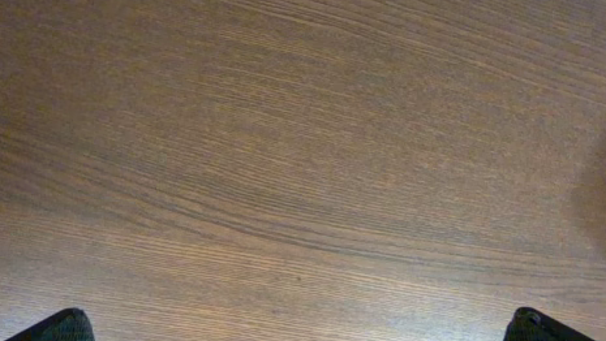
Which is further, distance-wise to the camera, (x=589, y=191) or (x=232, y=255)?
(x=589, y=191)

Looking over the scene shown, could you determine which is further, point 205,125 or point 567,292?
point 567,292

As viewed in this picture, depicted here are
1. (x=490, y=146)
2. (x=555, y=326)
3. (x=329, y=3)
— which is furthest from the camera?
(x=490, y=146)

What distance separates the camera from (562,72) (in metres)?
0.348

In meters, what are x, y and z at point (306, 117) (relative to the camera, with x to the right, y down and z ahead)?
(0.003, -0.039, 0.314)

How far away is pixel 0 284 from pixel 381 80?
0.306m

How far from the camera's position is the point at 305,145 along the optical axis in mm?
315

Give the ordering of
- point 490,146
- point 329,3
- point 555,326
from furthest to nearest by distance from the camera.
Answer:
point 490,146 > point 329,3 > point 555,326

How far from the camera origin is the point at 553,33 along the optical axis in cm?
34.4

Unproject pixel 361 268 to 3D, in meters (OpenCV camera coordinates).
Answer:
(0.046, 0.077, 0.328)

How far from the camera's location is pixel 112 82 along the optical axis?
29.1 centimetres

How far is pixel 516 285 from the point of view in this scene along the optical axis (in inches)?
13.85

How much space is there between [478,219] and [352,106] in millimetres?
140

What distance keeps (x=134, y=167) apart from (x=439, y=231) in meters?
0.236

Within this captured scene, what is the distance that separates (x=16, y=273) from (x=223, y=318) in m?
0.146

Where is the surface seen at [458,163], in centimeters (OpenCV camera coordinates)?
(12.4, -0.6, 33.7)

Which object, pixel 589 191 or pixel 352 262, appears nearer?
pixel 352 262

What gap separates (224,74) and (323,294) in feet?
0.592

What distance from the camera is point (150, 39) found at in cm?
29.3

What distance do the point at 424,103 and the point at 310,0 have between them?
0.378 ft

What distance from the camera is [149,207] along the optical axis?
30.0 cm

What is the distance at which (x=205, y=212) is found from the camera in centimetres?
30.6

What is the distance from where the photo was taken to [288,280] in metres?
0.319
